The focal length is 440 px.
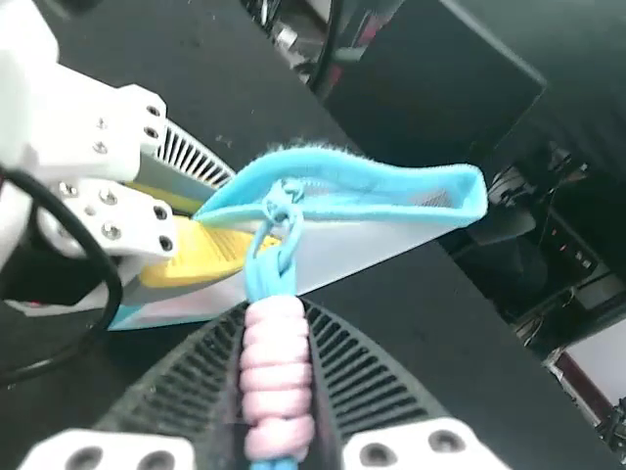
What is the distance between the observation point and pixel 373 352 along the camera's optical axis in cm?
10.1

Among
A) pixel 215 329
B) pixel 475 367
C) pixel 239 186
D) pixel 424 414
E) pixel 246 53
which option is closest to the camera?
pixel 424 414

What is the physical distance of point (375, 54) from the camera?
0.712 meters

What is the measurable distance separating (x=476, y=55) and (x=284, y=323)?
0.602 m

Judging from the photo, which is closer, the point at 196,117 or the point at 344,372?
the point at 344,372

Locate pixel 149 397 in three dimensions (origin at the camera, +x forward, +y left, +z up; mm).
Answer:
(87, 31, -32)

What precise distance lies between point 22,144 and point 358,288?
1.125 ft

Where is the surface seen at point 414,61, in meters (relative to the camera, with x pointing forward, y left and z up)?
(0.669, -0.160, 0.255)

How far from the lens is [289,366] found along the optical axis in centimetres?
10.6

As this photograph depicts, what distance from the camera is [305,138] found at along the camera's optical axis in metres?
0.512

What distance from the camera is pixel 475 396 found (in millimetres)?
398

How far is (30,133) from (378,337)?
33.5 cm

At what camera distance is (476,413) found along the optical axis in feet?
1.269

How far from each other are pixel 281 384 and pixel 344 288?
303 millimetres

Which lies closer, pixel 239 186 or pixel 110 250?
pixel 110 250

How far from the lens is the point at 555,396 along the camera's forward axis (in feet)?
1.468

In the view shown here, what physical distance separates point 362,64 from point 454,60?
16.2 cm

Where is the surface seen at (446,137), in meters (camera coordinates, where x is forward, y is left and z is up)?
(0.682, -0.213, 0.143)

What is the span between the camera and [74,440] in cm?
7.1

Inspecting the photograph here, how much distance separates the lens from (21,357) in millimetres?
252

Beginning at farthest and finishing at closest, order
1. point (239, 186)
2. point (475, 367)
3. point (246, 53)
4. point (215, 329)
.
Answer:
point (246, 53) > point (475, 367) > point (239, 186) > point (215, 329)

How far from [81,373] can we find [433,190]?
8.93 inches

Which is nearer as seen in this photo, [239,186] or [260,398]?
[260,398]
